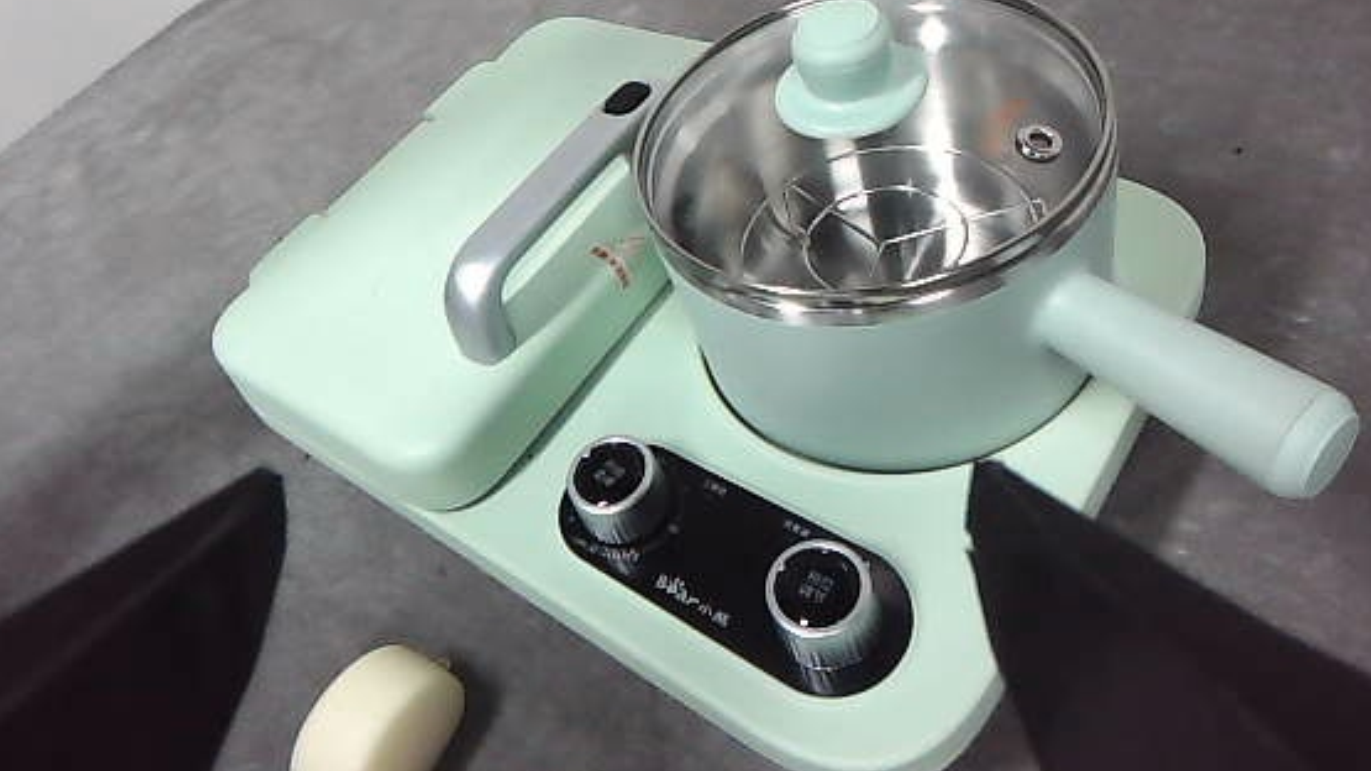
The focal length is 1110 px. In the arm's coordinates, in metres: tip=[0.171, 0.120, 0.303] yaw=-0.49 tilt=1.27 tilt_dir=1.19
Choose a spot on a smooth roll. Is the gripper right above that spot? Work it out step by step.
Smooth roll: at (376, 732)
Spot straight below the gripper: below the picture
Gap right in the picture ≈ -0.168 m
Gap up in the picture ≈ 0.112 m
Picture right, in the arm's axes = (cos(yaw), sin(yaw)) = (cos(-0.49), sin(-0.49)) = (0.882, -0.471)
Picture up, in the arm's axes = (-sin(yaw), cos(yaw)) = (0.471, 0.882)
Move = gap right × picture right + gap up × picture up = -0.168 × (0.882, -0.471) + 0.112 × (0.471, 0.882) = (-0.095, 0.178) m
New position = tip + move = (0.171, 0.120) + (-0.095, 0.178) = (0.076, 0.298) m
Distance to move = √((-0.095)² + 0.178²) = 0.202 m
Lined up (within 0.02 m)? 0.202 ≥ 0.02, so no
